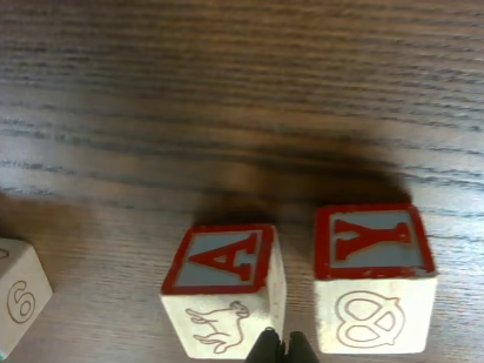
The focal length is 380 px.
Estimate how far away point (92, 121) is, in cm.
10.6
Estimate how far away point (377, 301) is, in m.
0.094
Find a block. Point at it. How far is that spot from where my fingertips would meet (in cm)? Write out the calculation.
Where the fingertips would meet: at (280, 350), depth ≈ 9.5 cm
Block: at (222, 287), depth ≈ 10.2 cm
Forward = object depth - fingertip depth = 10.2 - 9.5 = 0.7 cm
Right of the fingertips ≈ -1.5 cm
Down from the fingertips ≈ -1.4 cm
Straight-line distance = sqrt(forward^2 + right^2 + down^2) = sqrt(0.7^2 + (-1.5)^2 + (-1.4)^2) = 2.2 cm
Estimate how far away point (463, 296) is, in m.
0.133
